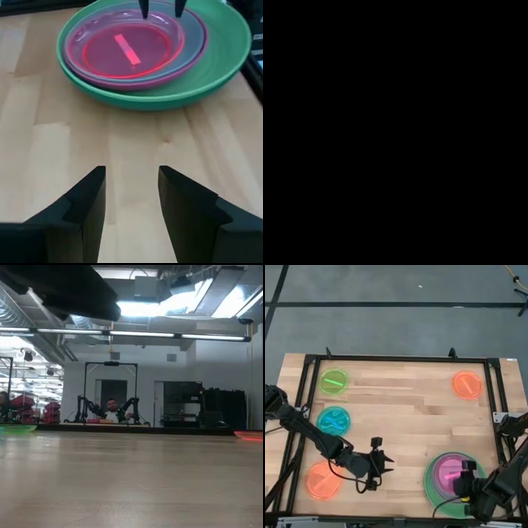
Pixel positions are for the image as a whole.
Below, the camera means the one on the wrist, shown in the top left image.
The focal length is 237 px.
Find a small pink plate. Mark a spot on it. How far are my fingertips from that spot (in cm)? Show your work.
Where the fingertips would meet: at (131, 175), depth ~ 11.0 cm
Small pink plate: at (126, 47), depth ~ 32.4 cm
Ahead = object depth - fingertip depth = 32.4 - 11.0 = 21.4 cm
Right of the fingertips ~ 1.3 cm
Down from the fingertips ~ -13.8 cm
Straight-line distance = sqrt(ahead**2 + right**2 + down**2) = sqrt(21.4**2 + 1.3**2 + (-13.8)**2) = 25.5 cm
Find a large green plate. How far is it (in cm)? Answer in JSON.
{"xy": [217, 66], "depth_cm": 29.0}
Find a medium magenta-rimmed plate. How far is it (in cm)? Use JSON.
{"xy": [191, 52], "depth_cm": 28.7}
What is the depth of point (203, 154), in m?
0.25
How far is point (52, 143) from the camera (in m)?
0.28
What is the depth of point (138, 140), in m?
0.27
